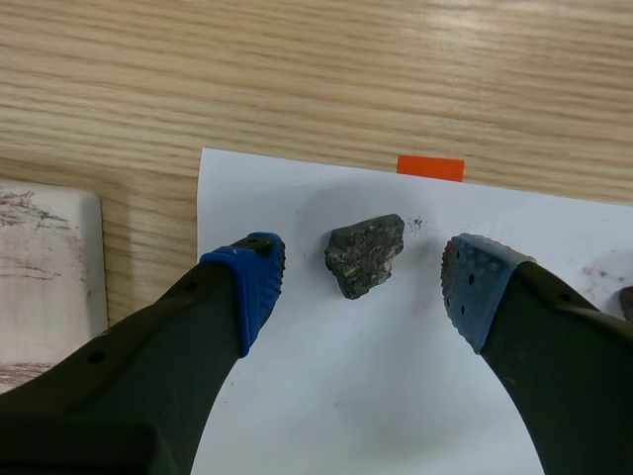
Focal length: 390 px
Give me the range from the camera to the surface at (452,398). 14.8cm
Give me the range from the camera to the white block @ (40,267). 12.3cm
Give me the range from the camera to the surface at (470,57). 11.4cm
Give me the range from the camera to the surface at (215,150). 12.5cm
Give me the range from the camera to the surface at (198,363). 8.8cm
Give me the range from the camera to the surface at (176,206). 13.1cm
